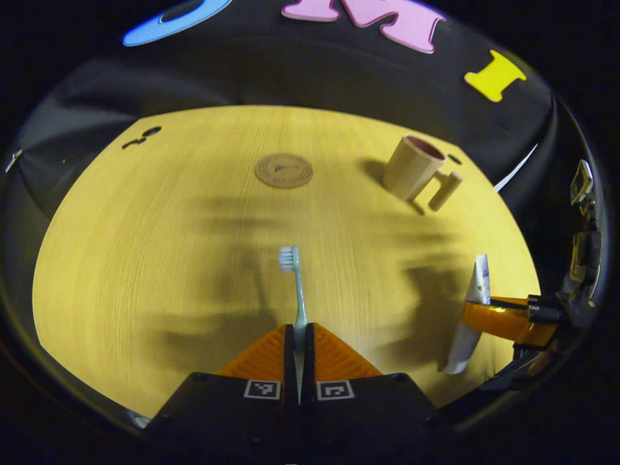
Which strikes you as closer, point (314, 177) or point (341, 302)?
point (341, 302)

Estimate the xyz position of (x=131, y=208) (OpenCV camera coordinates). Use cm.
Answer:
(-25.8, -4.2, 21.5)

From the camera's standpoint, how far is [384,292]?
0.214 metres

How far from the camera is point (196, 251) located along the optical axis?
0.205 metres

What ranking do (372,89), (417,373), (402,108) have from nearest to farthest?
(417,373) → (372,89) → (402,108)

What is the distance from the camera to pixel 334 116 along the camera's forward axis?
0.483 meters

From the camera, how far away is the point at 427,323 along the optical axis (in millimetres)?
196

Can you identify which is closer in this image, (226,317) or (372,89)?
(226,317)

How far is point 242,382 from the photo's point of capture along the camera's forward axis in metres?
0.060

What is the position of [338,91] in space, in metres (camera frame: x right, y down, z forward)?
(0.073, -0.383, 0.383)

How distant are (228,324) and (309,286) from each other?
0.093 m

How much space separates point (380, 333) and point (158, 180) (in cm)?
38.8

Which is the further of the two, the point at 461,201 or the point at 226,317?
the point at 461,201

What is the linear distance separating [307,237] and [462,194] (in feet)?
1.361

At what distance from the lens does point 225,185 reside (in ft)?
0.892

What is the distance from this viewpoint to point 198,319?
163 millimetres

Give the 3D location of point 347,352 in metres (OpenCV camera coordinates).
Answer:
(0.022, 0.076, 0.097)

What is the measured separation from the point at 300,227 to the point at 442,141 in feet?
2.139

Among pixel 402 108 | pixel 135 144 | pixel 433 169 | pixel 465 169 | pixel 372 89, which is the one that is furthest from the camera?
pixel 465 169

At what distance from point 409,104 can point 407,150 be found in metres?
0.321

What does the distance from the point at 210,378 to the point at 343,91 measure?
22.50 inches

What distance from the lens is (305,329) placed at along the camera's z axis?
0.128m

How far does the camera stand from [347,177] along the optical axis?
0.327 metres
